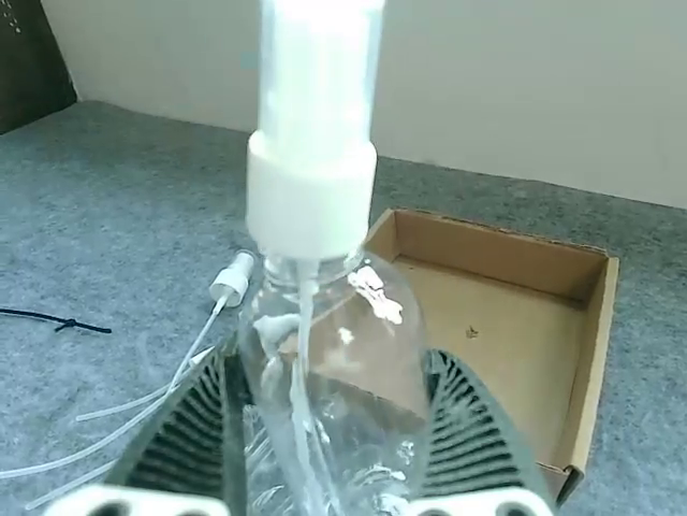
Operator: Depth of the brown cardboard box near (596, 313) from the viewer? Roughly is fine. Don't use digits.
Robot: twenty-seven centimetres
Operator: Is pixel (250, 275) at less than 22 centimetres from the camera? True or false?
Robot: false
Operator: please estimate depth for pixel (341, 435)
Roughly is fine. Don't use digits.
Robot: eleven centimetres
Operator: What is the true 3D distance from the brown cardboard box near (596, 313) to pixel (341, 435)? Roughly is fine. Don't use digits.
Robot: twenty-one centimetres
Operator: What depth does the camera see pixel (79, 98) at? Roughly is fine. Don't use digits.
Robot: sixty-eight centimetres
